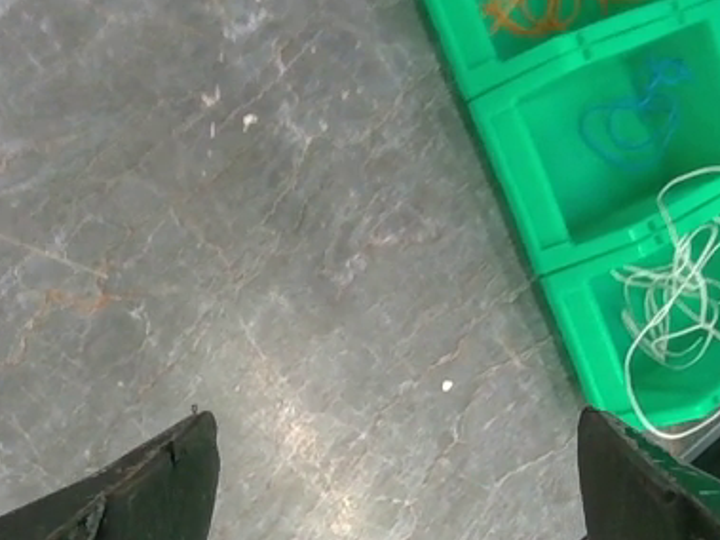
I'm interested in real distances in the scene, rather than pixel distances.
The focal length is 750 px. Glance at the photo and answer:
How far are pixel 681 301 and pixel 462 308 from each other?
0.156 m

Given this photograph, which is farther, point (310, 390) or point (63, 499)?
point (310, 390)

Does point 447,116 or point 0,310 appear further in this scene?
point 447,116

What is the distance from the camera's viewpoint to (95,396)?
39.6cm

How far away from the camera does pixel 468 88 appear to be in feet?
1.552

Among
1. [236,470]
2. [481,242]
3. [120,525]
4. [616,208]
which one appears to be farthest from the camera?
[616,208]

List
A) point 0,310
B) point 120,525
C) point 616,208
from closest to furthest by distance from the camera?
point 120,525, point 0,310, point 616,208

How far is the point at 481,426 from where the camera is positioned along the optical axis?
483 mm

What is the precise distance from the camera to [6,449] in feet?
1.237

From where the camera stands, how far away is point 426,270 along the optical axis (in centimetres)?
48.1

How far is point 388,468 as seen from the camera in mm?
454

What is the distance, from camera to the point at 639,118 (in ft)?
1.852

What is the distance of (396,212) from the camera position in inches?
18.83

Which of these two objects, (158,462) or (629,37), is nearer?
(158,462)

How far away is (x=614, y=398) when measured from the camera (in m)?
0.478

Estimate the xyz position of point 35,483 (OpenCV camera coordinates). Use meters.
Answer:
(-0.165, 0.109, 0.380)

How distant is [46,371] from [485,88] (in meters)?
0.300

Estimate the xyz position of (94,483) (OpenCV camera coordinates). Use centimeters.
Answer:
(-3.8, 3.1, 10.7)

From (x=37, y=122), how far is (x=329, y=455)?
24.2 centimetres

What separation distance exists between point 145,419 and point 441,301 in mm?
196

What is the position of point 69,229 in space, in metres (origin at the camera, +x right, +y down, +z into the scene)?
(-0.152, -0.021, 0.403)

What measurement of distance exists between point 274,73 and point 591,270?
9.01 inches

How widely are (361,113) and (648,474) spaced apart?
395mm
